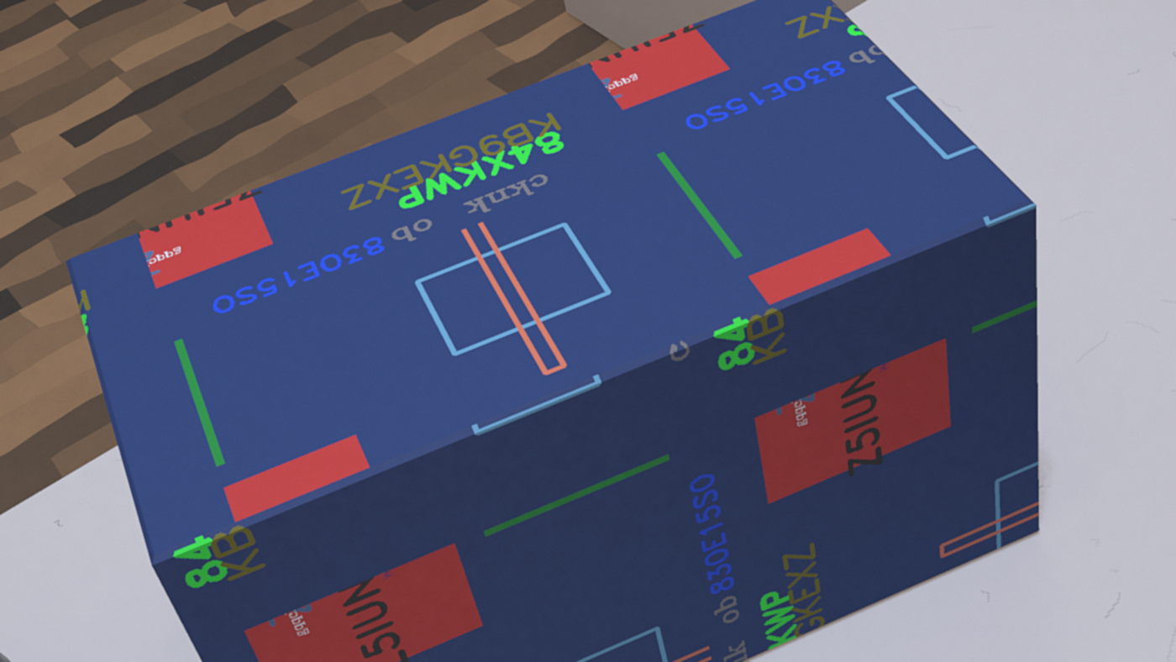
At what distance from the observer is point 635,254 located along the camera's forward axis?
0.850ft

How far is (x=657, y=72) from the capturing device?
290 mm

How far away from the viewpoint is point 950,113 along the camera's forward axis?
1.261ft

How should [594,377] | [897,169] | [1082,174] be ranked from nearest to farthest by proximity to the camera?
1. [594,377]
2. [897,169]
3. [1082,174]

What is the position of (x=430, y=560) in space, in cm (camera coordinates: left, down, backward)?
(2.2, 3.1, -25.1)

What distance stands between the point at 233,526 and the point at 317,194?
0.218 feet

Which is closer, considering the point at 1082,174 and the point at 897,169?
the point at 897,169

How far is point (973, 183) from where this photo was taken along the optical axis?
0.845 feet

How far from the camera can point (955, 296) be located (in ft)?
0.85

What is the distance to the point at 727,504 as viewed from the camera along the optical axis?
0.27 meters

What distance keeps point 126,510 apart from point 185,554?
11.3cm

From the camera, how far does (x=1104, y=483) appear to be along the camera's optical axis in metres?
0.31

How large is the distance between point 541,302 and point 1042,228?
0.14 m

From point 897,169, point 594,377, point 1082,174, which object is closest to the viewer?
point 594,377

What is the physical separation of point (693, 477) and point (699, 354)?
23 millimetres

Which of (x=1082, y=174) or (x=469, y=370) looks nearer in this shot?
(x=469, y=370)

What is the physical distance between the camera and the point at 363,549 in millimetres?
245

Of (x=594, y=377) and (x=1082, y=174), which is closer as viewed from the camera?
(x=594, y=377)

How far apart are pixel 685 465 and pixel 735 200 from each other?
0.127 feet

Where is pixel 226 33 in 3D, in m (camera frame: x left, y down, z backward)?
(0.363, -0.299, -1.842)

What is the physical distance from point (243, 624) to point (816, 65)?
12.1cm

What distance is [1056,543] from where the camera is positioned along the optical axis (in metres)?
0.30

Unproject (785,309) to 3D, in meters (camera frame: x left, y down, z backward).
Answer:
(-0.027, -0.003, -0.247)
